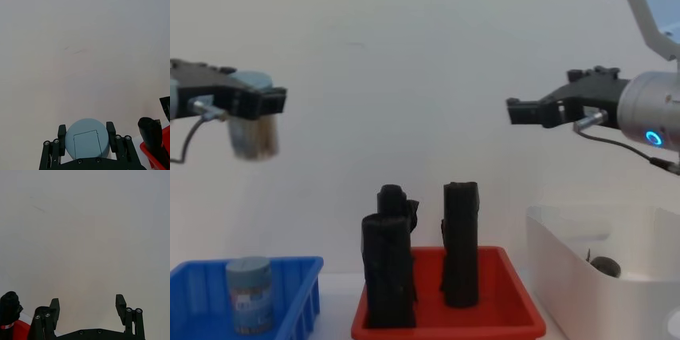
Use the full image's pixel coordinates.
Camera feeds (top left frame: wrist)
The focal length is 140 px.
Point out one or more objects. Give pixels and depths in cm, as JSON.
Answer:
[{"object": "cotton swab tub", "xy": [87, 143], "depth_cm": 16.3}]

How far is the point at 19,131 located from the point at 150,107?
428mm

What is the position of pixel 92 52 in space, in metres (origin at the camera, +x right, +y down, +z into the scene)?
(0.021, -0.089, 0.384)

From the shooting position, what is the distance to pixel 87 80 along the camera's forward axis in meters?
0.401

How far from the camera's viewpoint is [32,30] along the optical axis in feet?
1.092

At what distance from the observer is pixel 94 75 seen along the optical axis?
0.403 metres

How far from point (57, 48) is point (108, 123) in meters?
0.252

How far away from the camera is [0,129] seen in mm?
376

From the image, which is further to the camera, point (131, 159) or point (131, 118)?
point (131, 118)

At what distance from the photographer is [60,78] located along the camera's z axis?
14.95 inches

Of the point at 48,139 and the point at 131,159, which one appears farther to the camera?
the point at 48,139

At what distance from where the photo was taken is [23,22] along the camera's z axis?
324 mm

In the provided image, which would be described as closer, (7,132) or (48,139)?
(7,132)

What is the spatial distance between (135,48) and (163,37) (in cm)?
10.1

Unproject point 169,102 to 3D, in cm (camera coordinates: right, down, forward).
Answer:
(20.5, 4.3, 34.3)

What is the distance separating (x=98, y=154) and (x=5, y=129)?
32.6 centimetres

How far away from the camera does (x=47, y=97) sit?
38.5 centimetres

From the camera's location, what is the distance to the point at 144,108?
0.480m
